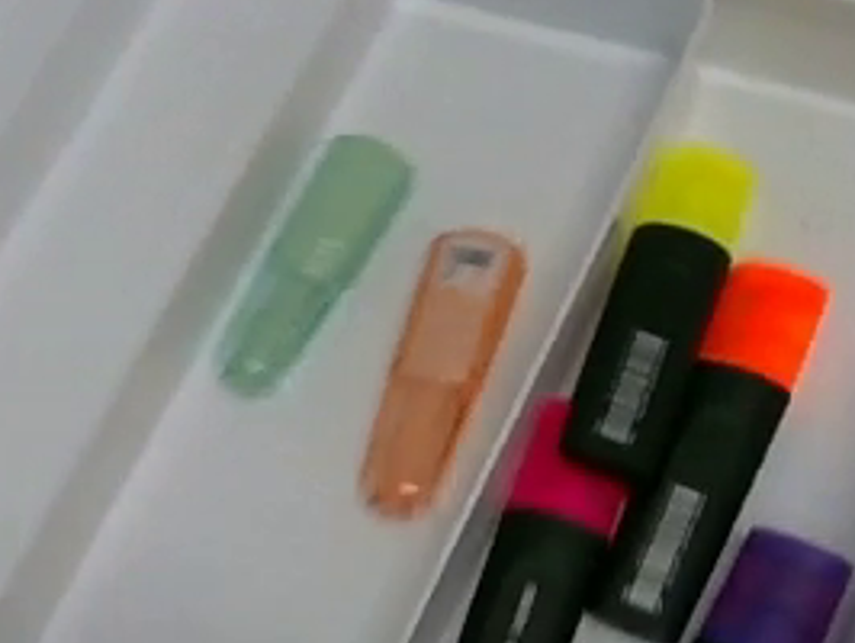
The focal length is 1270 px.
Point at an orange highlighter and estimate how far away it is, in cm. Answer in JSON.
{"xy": [470, 278], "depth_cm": 34.7}
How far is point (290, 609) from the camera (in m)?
0.34
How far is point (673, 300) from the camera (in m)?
0.32
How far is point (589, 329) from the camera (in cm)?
34.1
